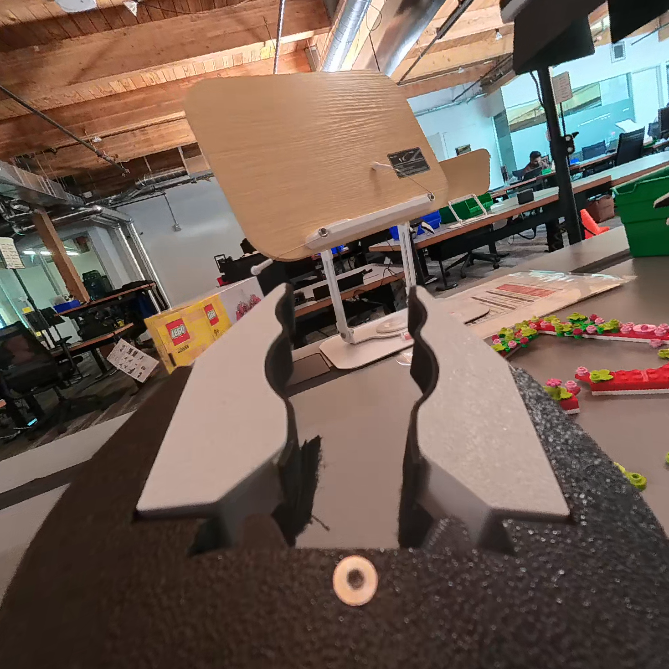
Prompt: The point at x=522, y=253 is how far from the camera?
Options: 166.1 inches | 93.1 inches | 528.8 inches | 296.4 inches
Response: 166.1 inches

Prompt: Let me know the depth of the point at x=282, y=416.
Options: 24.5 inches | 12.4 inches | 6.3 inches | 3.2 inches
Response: 3.2 inches

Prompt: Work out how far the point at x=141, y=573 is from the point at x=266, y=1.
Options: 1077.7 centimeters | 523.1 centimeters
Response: 523.1 centimeters

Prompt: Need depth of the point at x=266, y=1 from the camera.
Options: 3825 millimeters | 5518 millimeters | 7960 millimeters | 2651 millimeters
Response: 3825 millimeters

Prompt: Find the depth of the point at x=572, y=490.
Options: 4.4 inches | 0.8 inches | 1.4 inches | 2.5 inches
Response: 2.5 inches

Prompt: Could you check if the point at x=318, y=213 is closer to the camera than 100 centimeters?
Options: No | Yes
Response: Yes

